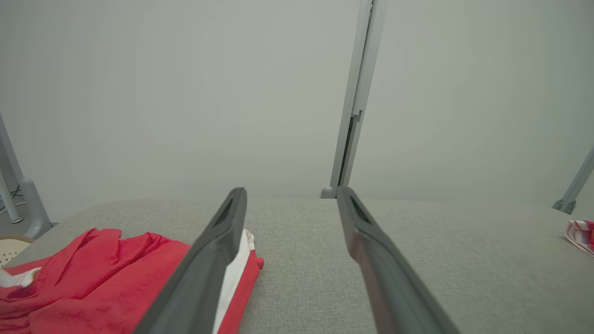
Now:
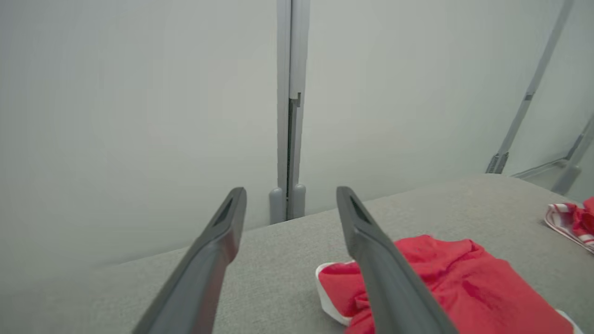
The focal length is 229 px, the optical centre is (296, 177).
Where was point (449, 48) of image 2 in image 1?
[505, 88]
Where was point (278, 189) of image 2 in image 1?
[330, 188]
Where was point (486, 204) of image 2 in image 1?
[514, 218]
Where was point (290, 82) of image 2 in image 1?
[355, 101]
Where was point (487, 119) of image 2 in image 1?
[549, 162]
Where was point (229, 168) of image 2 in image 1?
[295, 162]
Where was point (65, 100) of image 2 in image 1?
[202, 95]
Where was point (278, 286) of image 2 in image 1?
[324, 221]
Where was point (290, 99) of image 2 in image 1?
[352, 115]
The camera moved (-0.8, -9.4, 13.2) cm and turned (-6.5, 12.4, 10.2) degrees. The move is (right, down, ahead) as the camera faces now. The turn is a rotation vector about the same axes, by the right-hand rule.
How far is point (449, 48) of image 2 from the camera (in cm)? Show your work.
Same point in image 1: (505, 88)
Lens distortion: too large to triangulate
Depth ≈ 66.4 cm
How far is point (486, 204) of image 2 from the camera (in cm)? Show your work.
Same point in image 1: (514, 218)
Lens distortion: too large to triangulate
Depth ≈ 41.3 cm
